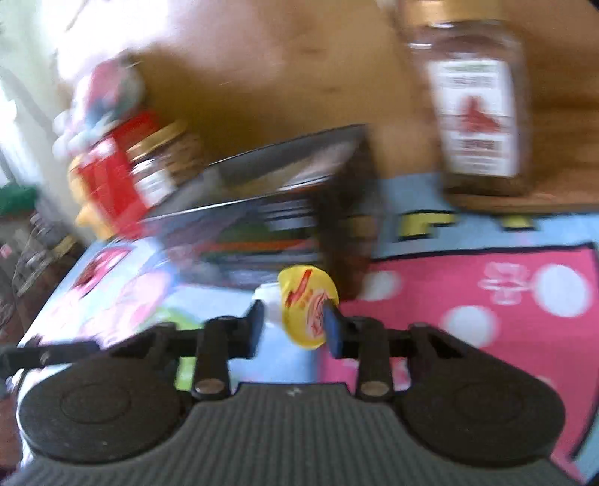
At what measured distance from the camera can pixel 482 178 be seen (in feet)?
0.602

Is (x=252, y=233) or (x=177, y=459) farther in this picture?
(x=252, y=233)

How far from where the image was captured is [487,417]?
0.128 feet

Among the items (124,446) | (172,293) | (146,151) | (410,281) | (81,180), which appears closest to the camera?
(124,446)

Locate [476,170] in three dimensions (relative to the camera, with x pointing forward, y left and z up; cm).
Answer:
(18.4, -14.9, 5.6)

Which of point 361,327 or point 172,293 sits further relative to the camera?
point 172,293

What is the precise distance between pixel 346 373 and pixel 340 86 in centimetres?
30.4

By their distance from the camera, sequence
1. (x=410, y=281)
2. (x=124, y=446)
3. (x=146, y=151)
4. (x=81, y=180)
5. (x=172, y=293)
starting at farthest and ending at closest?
(x=81, y=180), (x=146, y=151), (x=172, y=293), (x=410, y=281), (x=124, y=446)

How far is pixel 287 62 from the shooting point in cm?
29.7

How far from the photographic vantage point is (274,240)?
16.3 cm

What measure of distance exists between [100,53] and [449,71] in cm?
58.9

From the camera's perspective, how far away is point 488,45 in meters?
0.119

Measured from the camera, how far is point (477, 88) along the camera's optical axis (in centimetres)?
14.4

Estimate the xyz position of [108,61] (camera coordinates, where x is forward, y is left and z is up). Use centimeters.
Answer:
(32.7, 31.5, 30.6)

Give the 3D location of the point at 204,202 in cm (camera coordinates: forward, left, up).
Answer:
(29.7, 9.6, 4.1)

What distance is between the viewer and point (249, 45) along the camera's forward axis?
0.963ft

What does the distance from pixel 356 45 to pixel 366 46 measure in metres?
0.012

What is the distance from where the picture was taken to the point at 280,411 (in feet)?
0.166

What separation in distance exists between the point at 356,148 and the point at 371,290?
9.3 cm

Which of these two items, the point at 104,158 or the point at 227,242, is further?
the point at 104,158

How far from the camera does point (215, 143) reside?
425 millimetres

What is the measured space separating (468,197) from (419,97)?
0.145 m

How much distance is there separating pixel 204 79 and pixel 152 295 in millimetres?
309
